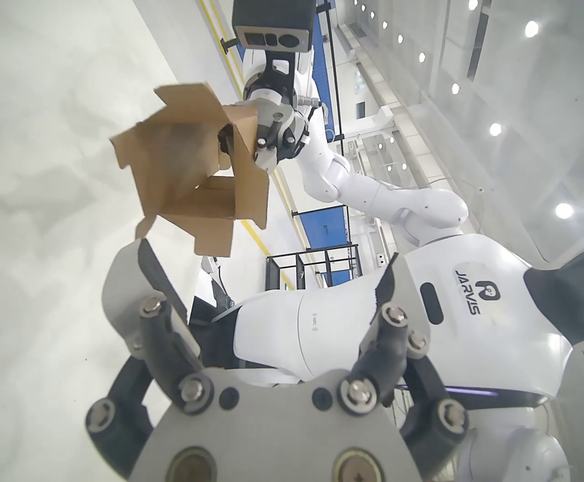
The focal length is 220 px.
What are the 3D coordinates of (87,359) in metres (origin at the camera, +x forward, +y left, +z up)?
(0.246, 0.230, -0.137)

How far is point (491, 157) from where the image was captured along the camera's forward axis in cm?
324.4

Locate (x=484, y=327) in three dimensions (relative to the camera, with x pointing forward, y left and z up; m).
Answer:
(0.290, -0.290, -0.116)

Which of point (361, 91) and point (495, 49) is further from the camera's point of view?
point (361, 91)

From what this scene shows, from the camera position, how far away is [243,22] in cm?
16.2

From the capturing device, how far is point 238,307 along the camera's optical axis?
28.10 inches

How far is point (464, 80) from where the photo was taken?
10.935 feet

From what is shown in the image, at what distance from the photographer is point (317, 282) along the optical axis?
4.003 metres

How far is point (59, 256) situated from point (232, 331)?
1.633 ft

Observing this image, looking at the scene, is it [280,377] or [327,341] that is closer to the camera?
[327,341]

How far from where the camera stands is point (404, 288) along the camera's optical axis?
0.312ft

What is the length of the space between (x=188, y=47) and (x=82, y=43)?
1960 mm

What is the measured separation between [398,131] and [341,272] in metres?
3.933

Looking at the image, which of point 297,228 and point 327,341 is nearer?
point 327,341

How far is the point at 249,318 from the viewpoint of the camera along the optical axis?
0.571 metres

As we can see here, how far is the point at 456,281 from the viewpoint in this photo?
33.2 centimetres

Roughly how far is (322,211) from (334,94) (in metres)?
2.029

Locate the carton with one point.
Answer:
(191, 182)
